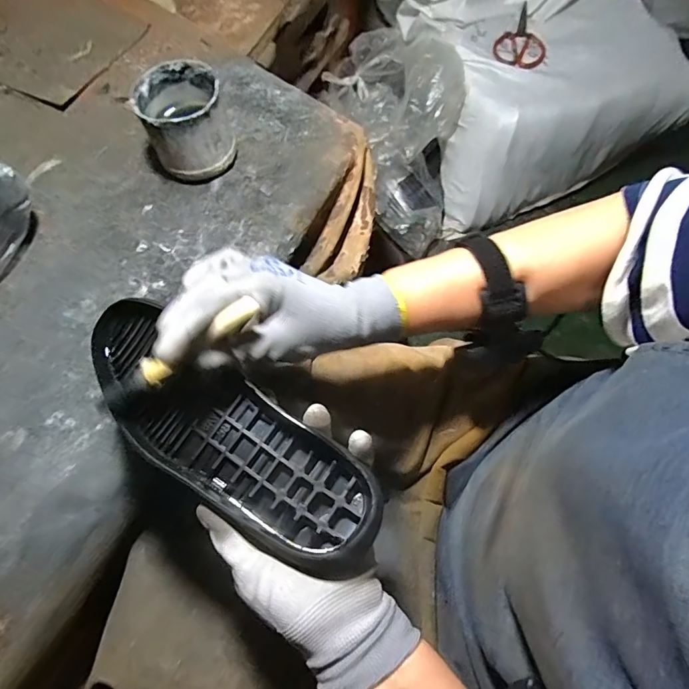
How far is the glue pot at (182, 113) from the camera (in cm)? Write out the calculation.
Opposite edges: (160, 62), (217, 177)
Physical span: about 14.5 cm
Span in pixels = sqrt((217 - 160)^2 + (177 - 62)^2) = 128 px
Focal length: about 430 px
Depth = focal length * physical span / span in pixels = 430 * 14.5 / 128 = 48.7 cm
